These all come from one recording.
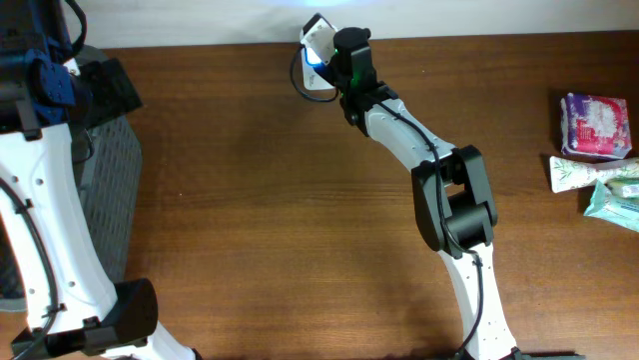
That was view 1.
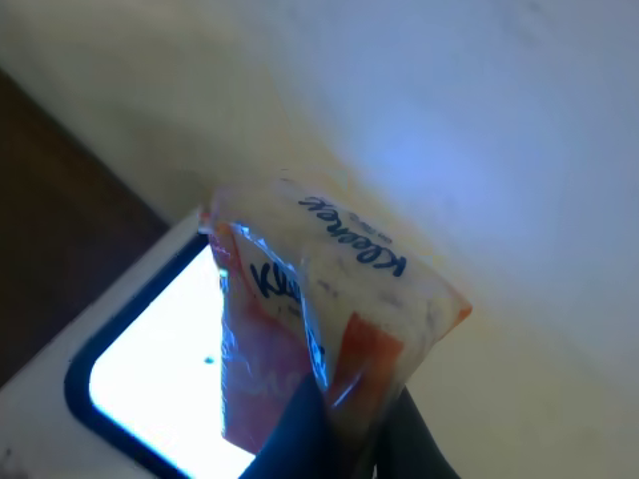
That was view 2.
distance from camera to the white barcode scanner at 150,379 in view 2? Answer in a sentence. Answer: From the lens, the white barcode scanner at 150,379 in view 2 is about 14.3 cm away.
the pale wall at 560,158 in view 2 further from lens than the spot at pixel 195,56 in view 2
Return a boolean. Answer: False
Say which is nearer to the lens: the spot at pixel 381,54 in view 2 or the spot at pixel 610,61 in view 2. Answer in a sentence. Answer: Comparing the spot at pixel 381,54 in view 2 and the spot at pixel 610,61 in view 2, the smaller distance from the camera belongs to the spot at pixel 610,61 in view 2.
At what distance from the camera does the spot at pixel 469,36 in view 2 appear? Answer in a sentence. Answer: Measured from the camera, the spot at pixel 469,36 in view 2 is 15.0 cm away.
